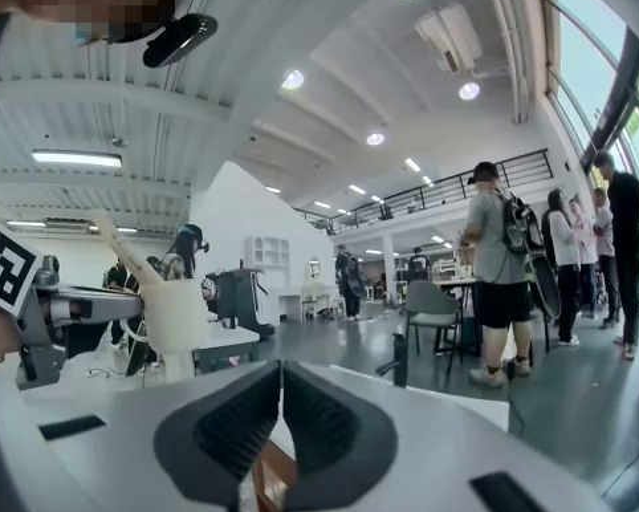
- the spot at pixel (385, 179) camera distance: 8.55 metres.
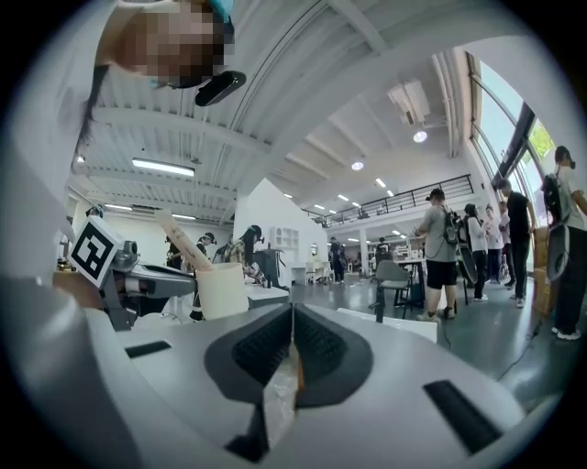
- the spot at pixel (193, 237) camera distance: 4.30 metres.
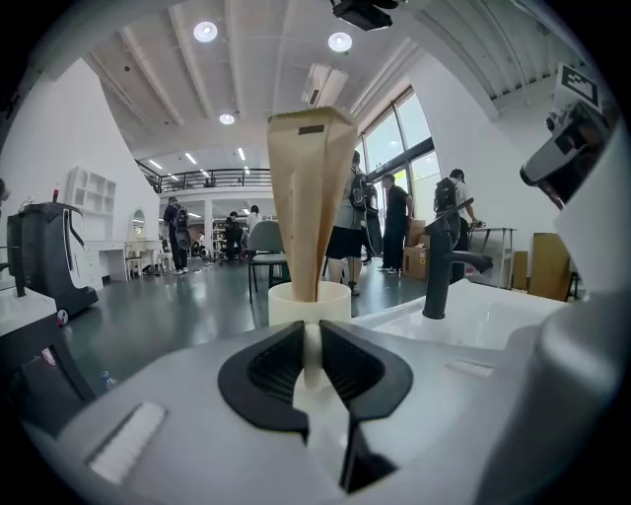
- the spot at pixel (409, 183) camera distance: 3.18 metres.
